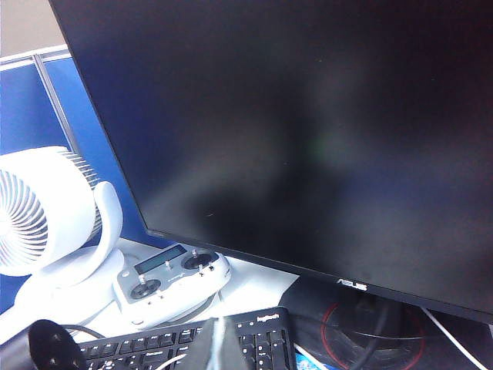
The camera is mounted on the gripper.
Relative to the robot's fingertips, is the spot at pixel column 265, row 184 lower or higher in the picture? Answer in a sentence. In the picture, the spot at pixel column 265, row 184 appears higher than the robot's fingertips.
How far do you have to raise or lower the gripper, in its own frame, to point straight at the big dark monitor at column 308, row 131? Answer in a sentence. The TCP, moving up or down in the end effector's frame to center on the big dark monitor at column 308, row 131, needs to go 3.0 cm down.
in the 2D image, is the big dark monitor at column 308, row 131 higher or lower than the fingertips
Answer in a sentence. The big dark monitor at column 308, row 131 is higher in the 2D image.
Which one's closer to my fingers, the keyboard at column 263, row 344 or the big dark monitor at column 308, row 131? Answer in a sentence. Comparing distances from the fingertips to the keyboard at column 263, row 344 and to the big dark monitor at column 308, row 131, the shorter one belongs to the big dark monitor.
